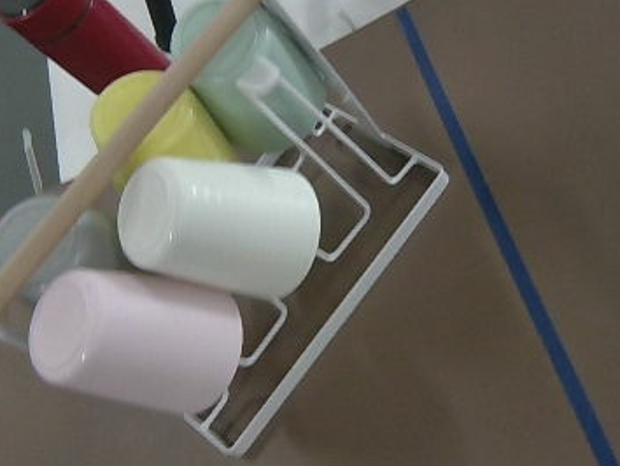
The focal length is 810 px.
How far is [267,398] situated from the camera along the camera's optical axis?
1.696ft

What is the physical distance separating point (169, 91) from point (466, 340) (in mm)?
216

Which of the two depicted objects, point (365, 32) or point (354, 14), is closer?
point (365, 32)

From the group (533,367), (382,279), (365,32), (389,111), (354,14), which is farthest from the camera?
(354,14)

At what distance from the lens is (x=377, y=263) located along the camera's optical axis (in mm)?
512

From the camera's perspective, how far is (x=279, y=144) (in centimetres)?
47.9

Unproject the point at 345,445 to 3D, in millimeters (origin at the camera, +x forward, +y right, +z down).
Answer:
(481, 21, 126)

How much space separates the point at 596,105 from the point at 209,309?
267 millimetres

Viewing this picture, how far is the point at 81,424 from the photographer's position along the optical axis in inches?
22.79

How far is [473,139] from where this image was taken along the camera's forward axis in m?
0.53

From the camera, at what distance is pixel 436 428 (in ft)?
1.51

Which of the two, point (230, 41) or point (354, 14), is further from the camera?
point (354, 14)

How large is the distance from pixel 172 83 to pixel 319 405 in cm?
21.1

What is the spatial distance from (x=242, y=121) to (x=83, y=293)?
4.99 inches

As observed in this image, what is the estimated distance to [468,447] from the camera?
44.6 centimetres

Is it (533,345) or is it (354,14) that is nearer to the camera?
(533,345)

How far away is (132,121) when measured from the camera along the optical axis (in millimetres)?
416

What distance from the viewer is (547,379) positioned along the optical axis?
441 millimetres

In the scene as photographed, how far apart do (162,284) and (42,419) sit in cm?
23.3

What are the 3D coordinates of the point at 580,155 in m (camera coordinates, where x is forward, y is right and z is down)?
(0.485, 0.165, -0.048)

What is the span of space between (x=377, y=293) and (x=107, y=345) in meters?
0.18

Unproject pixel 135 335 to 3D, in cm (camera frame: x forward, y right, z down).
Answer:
(40.2, -8.3, 4.9)

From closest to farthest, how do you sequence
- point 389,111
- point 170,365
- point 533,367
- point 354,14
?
point 170,365, point 533,367, point 389,111, point 354,14
